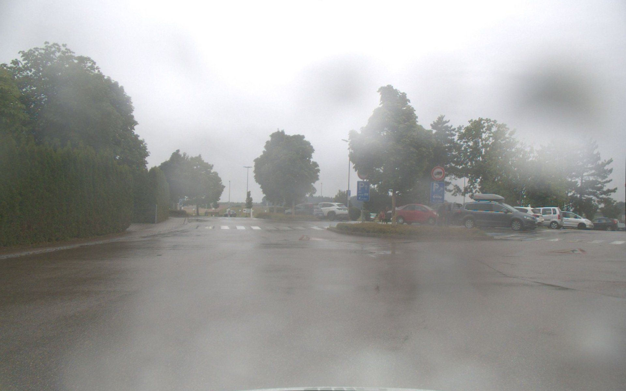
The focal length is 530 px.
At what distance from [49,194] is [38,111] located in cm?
1147

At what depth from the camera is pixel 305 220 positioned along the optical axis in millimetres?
42974

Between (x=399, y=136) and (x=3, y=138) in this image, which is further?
(x=399, y=136)

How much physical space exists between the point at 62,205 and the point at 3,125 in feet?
9.74

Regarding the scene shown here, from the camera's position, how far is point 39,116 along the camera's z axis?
88.1 feet

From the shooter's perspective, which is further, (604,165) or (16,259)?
(604,165)

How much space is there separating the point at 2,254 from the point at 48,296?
350 centimetres

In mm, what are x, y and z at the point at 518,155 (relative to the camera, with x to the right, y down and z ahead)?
(24735, -4307, 64831)

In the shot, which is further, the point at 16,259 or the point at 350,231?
the point at 350,231

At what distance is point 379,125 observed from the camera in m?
23.9

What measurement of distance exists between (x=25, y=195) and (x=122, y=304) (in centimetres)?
995

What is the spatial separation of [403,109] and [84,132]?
53.3ft

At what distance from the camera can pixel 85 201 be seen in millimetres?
18665

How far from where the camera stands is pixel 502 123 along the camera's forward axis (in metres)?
77.7

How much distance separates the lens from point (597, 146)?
238ft

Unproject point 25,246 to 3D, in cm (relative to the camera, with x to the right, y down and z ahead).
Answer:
(-859, 152, 1545)

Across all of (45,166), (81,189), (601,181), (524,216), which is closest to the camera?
(45,166)

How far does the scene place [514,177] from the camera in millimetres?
68794

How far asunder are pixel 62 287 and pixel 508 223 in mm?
25102

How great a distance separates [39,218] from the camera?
16.0 meters

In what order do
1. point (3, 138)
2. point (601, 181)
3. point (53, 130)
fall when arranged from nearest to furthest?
point (3, 138)
point (53, 130)
point (601, 181)

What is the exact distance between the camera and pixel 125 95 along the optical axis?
4369 centimetres

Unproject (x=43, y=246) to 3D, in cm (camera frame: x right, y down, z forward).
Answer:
(-835, 156, 1601)
